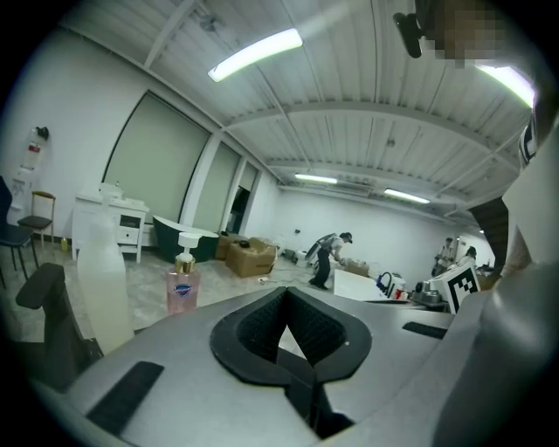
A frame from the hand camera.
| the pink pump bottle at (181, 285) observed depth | 0.189 m |
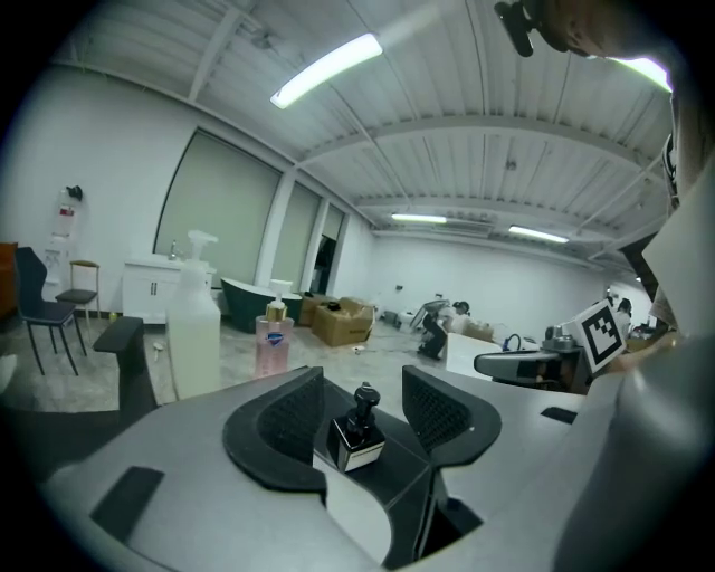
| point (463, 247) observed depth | 3.966 m |
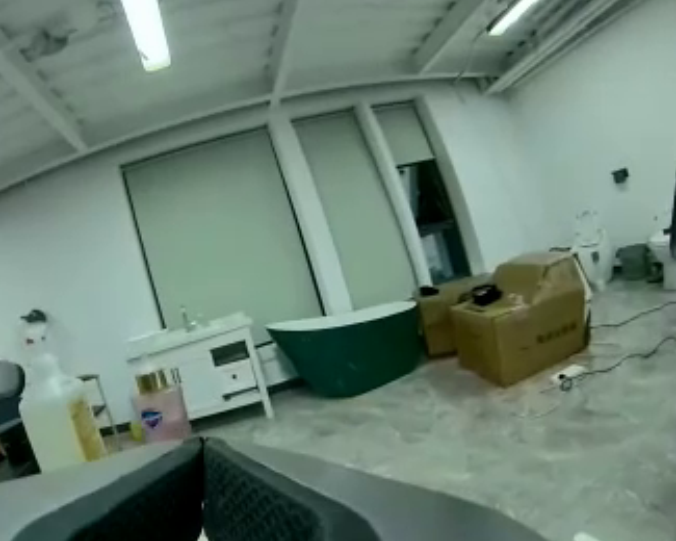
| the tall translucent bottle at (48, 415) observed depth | 0.242 m |
